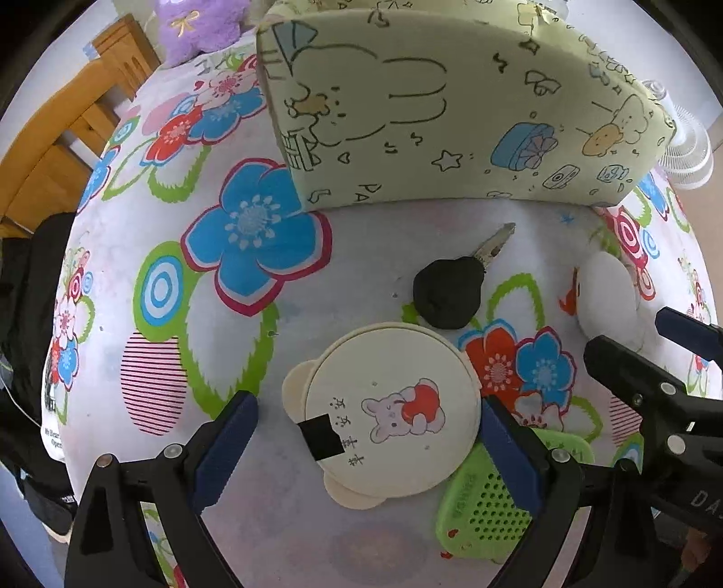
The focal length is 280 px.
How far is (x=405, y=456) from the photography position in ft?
0.330

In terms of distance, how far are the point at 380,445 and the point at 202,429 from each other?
6.8 cm

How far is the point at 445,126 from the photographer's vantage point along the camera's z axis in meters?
0.078

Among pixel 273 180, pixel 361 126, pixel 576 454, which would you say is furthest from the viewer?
pixel 273 180

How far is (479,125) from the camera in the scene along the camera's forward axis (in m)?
0.077

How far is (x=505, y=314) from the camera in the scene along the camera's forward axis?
0.398ft

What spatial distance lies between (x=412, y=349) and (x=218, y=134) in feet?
0.648

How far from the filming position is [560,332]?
0.119 m

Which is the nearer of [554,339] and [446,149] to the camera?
[446,149]

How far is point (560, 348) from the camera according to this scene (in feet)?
0.385

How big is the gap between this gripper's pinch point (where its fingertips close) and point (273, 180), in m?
0.122

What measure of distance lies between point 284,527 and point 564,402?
0.503 ft

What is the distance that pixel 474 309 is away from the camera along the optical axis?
12.0 cm

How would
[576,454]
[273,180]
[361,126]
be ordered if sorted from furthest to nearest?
[273,180]
[576,454]
[361,126]

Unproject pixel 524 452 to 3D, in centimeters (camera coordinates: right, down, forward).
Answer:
(4.9, 4.2, 6.7)

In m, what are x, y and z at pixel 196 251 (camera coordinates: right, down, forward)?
(-0.092, -0.035, 0.130)

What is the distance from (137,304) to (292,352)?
0.106 meters

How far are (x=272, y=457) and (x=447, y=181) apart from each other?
0.486ft

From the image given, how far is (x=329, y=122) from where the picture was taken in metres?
0.075

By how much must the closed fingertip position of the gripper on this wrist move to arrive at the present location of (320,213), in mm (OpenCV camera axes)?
(-22, -86, 1)

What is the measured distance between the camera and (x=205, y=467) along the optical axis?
66mm

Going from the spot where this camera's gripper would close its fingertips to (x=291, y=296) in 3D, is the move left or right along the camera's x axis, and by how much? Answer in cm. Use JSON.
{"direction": "left", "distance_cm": 3.3}

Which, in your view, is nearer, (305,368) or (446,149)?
(446,149)

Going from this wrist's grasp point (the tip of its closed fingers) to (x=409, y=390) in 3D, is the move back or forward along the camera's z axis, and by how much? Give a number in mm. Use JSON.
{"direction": "back", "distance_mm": 24}

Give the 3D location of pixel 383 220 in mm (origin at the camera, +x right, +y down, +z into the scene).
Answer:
(9, -46, 131)

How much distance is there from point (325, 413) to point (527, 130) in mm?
138

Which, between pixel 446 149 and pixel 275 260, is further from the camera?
pixel 275 260
